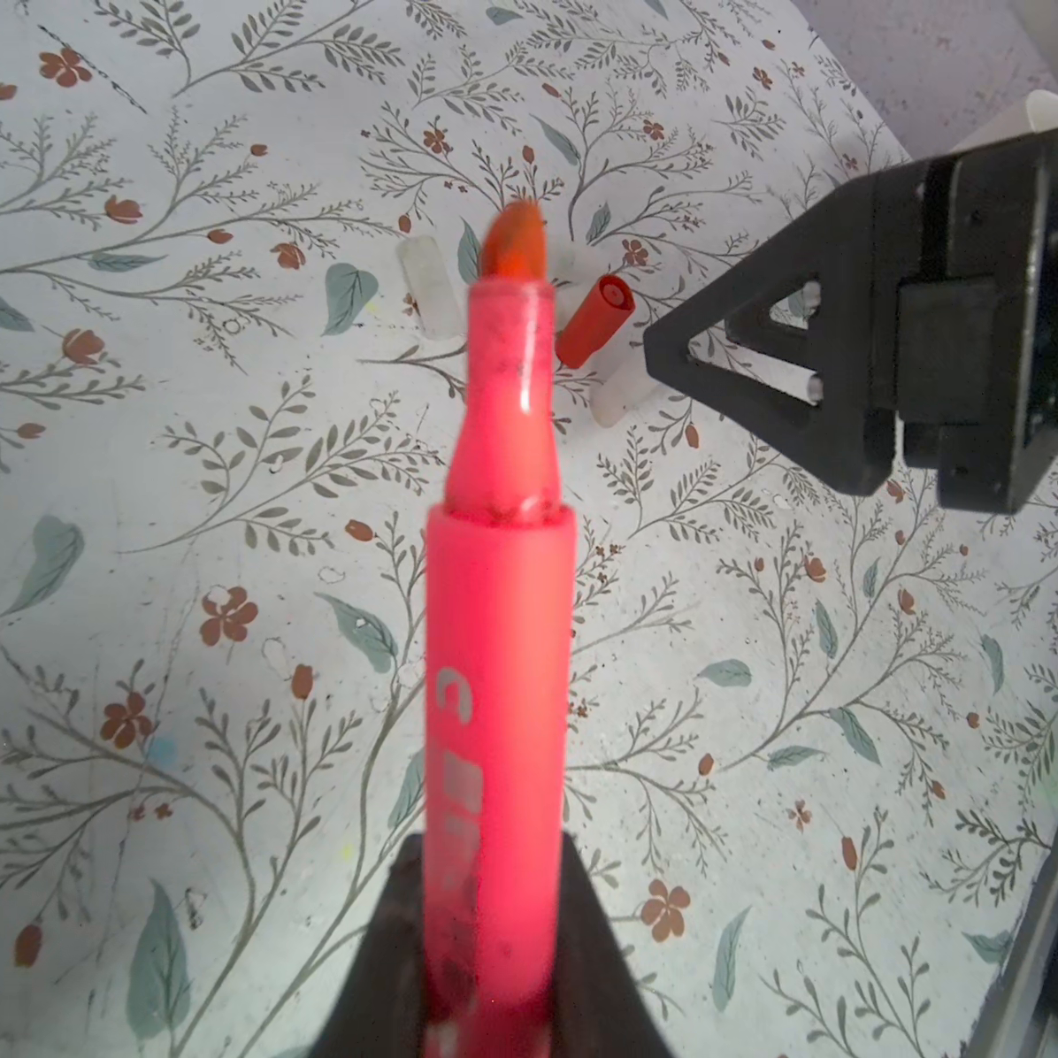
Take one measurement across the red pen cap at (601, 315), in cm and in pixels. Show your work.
Physical size ~ 3.9 cm
Edges: (567, 365), (624, 282)
Size in pixels = sqrt((624 - 567)**2 + (365 - 282)**2) = 101 px
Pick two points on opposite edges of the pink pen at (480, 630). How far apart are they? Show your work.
Physical size ~ 1.4 cm
Edges: (427, 630), (569, 632)
Size in pixels = sqrt((569 - 427)**2 + (632 - 630)**2) = 142 px
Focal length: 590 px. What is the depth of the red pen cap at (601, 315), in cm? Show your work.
Distance from the camera = focal length * physical size / size in pixels = 590 * 3.9 / 101 = 22.8 cm
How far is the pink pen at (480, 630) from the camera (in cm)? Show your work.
Distance from the camera = focal length * physical size / size in pixels = 590 * 1.4 / 142 = 5.8 cm
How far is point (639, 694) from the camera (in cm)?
22.2
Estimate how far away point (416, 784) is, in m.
0.185
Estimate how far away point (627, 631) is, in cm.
22.9
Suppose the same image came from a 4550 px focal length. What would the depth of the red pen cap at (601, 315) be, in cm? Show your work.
Distance from the camera = focal length * physical size / size in pixels = 4550 * 3.9 / 101 = 175.7 cm
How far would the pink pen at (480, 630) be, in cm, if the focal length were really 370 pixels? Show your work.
Distance from the camera = focal length * physical size / size in pixels = 370 * 1.4 / 142 = 3.6 cm
